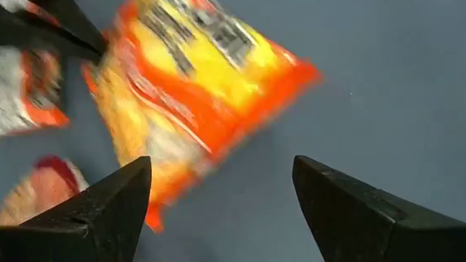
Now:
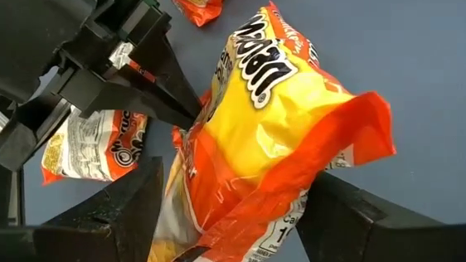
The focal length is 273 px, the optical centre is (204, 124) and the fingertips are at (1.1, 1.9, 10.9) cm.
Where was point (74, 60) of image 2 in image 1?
out of view
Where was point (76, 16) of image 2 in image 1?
out of view
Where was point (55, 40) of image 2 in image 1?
out of view
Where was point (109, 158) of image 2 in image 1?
[26, 104]
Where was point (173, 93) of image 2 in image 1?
[71, 28]
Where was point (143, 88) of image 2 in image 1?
[39, 25]
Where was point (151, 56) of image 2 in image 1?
out of view
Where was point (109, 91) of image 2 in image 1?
[3, 30]
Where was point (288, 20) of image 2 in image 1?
out of view
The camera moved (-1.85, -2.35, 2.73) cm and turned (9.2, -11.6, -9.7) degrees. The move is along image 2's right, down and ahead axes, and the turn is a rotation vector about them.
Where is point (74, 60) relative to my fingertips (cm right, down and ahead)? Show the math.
Same point in image 1: out of view, so can't triangulate
Depth by eye ≈ 12.6 cm
Right of the camera = (x − centre x) × depth ÷ focal length = (74 − 204) × 12.6 ÷ 273 = -6.0 cm
Down from the camera = (y − centre y) × depth ÷ focal length = (60 − 124) × 12.6 ÷ 273 = -3.0 cm
From the fingertips = (right, down, depth) − fingertips = (-6.0, -3.0, 12.6) − (1.1, 1.9, 10.9) = (-7.1, -4.9, 1.7) cm
Would the fingertips close on that exact spot? no
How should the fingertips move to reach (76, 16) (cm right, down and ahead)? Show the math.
Same point in image 1: out of view, so can't triangulate
Depth by eye ≈ 9.2 cm
Right of the camera = (x − centre x) × depth ÷ focal length = (76 − 204) × 9.2 ÷ 273 = -4.3 cm
Down from the camera = (y − centre y) × depth ÷ focal length = (16 − 124) × 9.2 ÷ 273 = -3.6 cm
From the fingertips = (right, down, depth) − fingertips = (-4.3, -3.6, 9.2) − (1.1, 1.9, 10.9) = (-5.4, -5.5, -1.7) cm
Would the fingertips close on that exact spot? no
